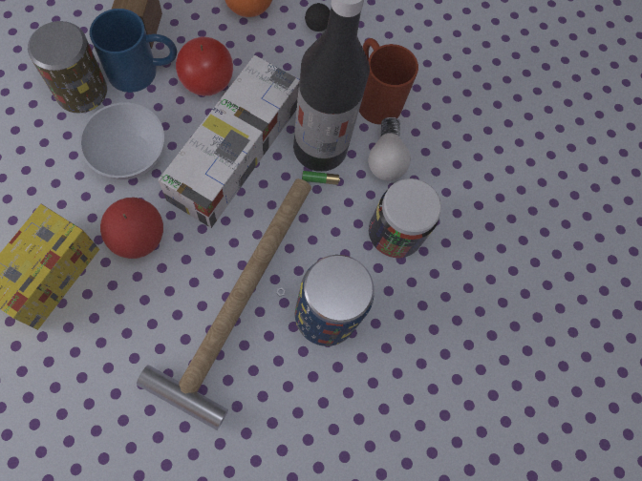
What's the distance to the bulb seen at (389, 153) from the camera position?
76.7 cm
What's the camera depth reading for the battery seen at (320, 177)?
79.2 cm
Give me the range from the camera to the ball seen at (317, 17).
85.1 cm
